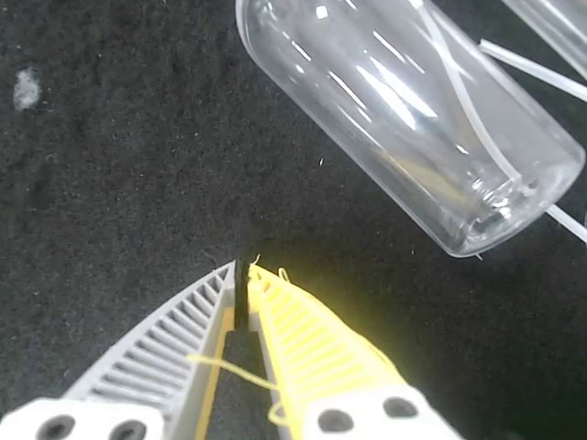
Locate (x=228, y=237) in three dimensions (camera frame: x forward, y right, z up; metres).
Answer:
(0.136, -0.018, -0.008)

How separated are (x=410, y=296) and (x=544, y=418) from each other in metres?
0.055

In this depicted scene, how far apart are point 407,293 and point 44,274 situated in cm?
11.9

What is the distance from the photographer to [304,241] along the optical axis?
13.5cm

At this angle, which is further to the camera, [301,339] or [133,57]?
[133,57]

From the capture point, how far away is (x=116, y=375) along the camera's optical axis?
0.084 m

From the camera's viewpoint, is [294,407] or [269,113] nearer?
[294,407]

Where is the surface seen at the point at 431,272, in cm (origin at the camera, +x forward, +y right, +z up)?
(13.2, 4.7, -1.9)

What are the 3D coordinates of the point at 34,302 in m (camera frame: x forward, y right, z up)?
(0.138, -0.082, -0.029)

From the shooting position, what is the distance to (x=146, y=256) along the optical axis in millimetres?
137

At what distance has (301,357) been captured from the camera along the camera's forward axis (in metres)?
0.094

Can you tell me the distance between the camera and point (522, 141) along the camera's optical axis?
124mm

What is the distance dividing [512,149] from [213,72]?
0.097 meters

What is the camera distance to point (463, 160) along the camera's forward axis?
12.6 centimetres

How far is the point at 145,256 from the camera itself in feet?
0.450

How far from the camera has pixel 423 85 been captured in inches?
4.97

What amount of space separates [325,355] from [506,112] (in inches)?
3.57

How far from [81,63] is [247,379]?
0.120m

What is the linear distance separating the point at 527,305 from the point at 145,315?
0.398ft

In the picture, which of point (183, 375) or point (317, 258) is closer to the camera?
point (183, 375)

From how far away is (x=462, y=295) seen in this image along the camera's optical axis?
0.432ft
